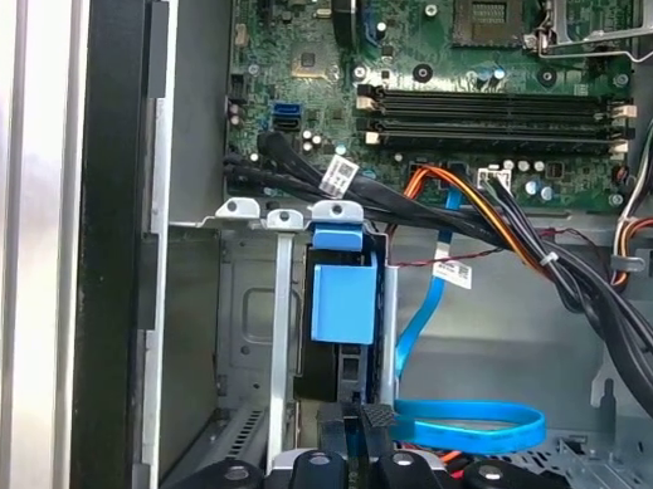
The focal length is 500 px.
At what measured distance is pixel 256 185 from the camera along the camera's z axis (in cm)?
30.2

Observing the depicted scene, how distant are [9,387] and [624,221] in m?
0.412

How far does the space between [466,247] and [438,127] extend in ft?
0.238

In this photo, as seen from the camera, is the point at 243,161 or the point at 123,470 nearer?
the point at 123,470

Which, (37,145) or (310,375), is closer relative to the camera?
(310,375)

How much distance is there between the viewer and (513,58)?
0.988 feet

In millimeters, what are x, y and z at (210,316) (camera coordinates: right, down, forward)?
(-71, 44, 307)

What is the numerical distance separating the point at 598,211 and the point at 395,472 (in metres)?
0.265

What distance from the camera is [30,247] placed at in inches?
13.41

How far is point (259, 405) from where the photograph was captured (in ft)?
1.048

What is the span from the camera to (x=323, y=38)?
30.8 centimetres

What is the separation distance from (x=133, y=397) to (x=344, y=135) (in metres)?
0.201

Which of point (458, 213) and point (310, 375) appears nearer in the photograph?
point (310, 375)

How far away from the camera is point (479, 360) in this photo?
0.324m

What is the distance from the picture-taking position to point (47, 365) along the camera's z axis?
0.341 m

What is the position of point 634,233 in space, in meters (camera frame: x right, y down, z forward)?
(0.174, -0.006, 0.281)

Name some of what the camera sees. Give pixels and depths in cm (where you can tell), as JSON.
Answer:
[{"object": "disk", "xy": [344, 304], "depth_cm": 16.9}, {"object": "blue flat cable", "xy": [474, 425]}, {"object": "grey metal drive cage", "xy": [259, 304], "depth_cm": 32.8}]

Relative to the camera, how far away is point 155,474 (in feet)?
0.541
